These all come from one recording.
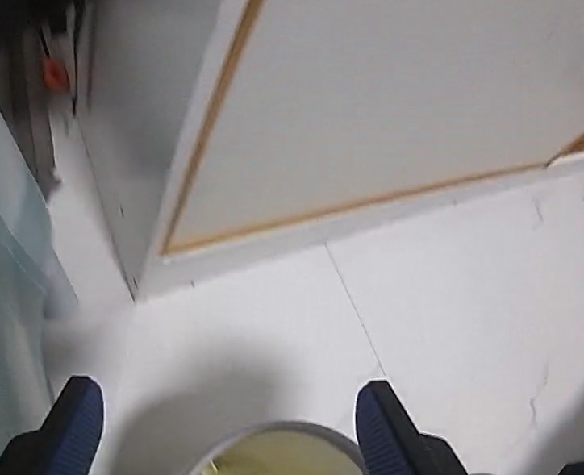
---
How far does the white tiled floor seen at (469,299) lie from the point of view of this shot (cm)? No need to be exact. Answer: 83
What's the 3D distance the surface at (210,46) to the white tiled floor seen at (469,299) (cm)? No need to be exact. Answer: 69
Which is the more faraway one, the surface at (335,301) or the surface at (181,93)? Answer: surface at (335,301)
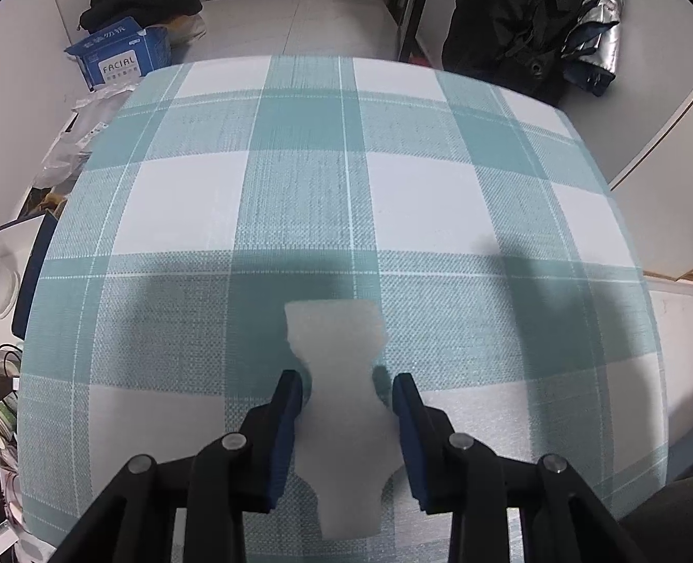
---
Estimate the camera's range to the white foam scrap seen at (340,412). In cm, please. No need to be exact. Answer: 10
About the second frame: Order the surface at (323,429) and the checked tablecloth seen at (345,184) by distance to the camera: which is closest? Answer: surface at (323,429)
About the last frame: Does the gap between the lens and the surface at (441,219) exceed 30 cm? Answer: no
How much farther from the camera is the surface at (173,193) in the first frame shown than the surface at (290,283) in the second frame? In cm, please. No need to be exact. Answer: 28
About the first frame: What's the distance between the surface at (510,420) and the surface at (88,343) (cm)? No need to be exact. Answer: 68
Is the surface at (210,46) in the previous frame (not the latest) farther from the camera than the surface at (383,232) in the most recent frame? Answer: yes
